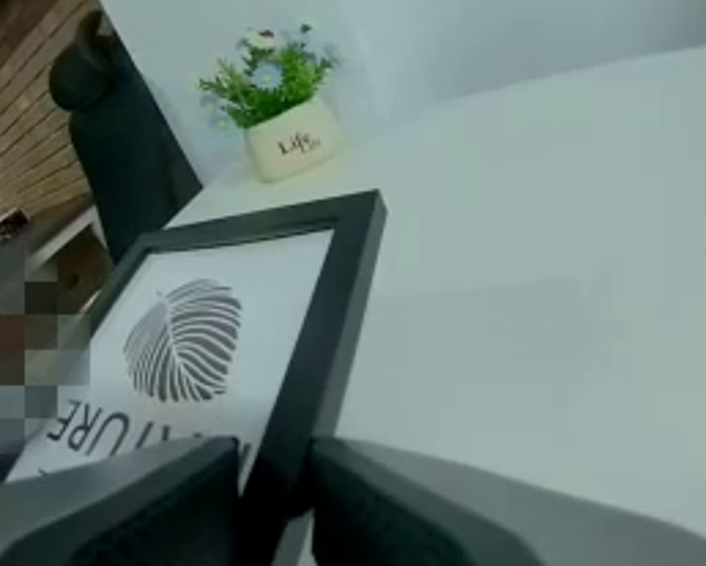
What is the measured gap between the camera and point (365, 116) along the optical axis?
58.0 centimetres

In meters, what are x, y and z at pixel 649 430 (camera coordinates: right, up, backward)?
(0.121, -0.060, -0.151)

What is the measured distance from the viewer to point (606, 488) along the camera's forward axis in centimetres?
14.2

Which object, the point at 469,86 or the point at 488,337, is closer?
the point at 488,337

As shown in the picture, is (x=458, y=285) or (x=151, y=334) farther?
(x=458, y=285)

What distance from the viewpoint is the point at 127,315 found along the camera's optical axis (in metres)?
0.168

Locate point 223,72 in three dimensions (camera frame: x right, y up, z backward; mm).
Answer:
(-148, 248, -432)

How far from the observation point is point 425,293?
261 mm

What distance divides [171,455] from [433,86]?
623mm

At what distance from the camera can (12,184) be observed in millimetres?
1446

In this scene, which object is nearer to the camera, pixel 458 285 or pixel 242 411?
pixel 242 411

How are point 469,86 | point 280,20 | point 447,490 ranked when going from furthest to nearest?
point 469,86 → point 280,20 → point 447,490

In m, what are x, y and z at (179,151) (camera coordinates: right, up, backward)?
(-0.351, 0.268, -0.767)

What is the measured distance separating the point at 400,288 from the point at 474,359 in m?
0.079

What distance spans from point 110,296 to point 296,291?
0.336 ft

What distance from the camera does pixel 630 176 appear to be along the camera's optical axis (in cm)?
27.4

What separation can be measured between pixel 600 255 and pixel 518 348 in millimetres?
82

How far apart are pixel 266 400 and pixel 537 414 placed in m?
0.121

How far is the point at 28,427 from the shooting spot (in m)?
0.139

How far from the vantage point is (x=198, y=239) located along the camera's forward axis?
18.5cm

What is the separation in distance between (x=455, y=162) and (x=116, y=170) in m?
0.842

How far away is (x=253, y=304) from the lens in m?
0.148

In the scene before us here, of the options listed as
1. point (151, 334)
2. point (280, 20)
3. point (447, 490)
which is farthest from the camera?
point (280, 20)
